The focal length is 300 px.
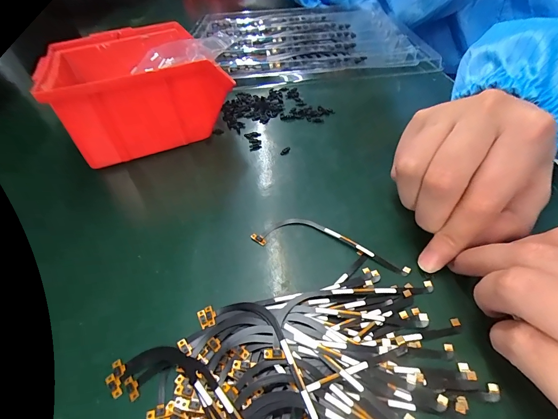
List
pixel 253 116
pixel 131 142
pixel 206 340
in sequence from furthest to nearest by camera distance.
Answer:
pixel 253 116 → pixel 131 142 → pixel 206 340

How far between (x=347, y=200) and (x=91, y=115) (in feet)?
0.615

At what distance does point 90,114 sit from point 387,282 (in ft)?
0.728

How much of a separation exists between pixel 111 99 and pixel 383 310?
0.216 m

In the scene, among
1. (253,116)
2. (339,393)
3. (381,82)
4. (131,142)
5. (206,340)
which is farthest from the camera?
(381,82)

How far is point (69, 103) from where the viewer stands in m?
0.201

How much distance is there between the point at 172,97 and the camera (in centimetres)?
22.1

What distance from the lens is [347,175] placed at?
0.215 meters

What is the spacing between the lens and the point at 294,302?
0.483ft

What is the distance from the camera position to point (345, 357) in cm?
12.6

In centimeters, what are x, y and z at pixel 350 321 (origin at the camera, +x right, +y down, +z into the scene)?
(3.3, 5.2, 13.8)

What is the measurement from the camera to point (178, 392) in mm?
123

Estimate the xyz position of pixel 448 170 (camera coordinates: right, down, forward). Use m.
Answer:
(0.077, -0.018, 0.136)

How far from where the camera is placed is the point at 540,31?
0.597ft

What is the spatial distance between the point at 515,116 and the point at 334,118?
6.01 inches

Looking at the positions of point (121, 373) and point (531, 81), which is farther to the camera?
point (531, 81)

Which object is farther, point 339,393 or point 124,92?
point 124,92

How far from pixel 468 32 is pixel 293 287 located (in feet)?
2.021

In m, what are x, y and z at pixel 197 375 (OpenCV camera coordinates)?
(-0.034, 0.070, 0.127)

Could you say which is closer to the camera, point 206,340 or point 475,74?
point 206,340

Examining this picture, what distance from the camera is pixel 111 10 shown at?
71.3cm

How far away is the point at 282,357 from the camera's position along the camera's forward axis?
0.127 meters

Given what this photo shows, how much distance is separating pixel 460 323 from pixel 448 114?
102mm
